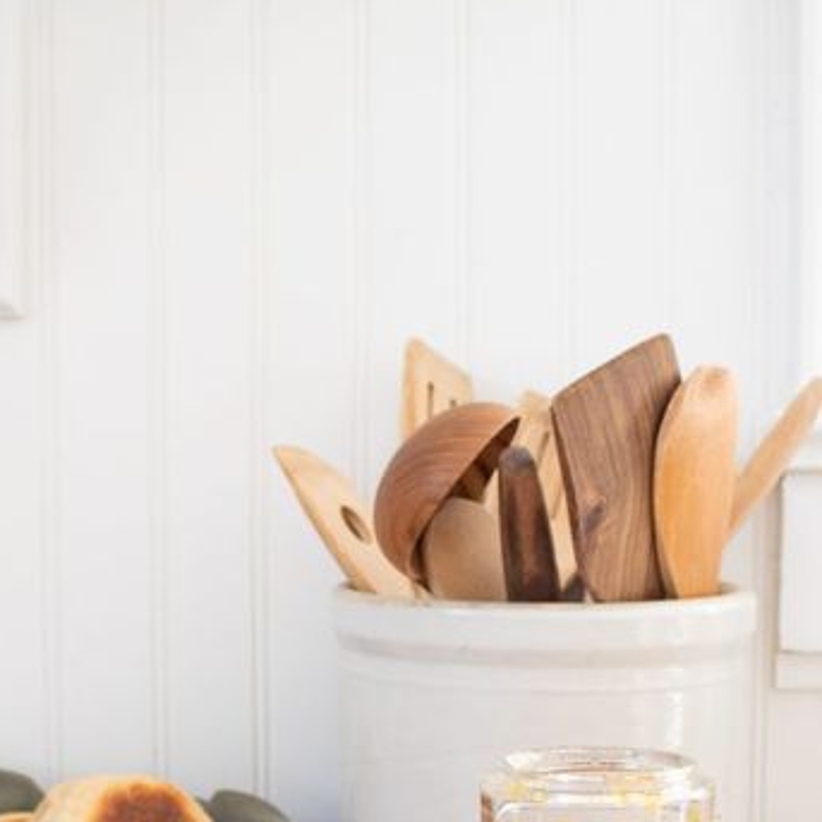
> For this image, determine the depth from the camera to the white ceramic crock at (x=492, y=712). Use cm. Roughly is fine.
127
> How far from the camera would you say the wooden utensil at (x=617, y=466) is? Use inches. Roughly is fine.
50
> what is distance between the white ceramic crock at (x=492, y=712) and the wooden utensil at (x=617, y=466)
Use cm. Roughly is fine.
12
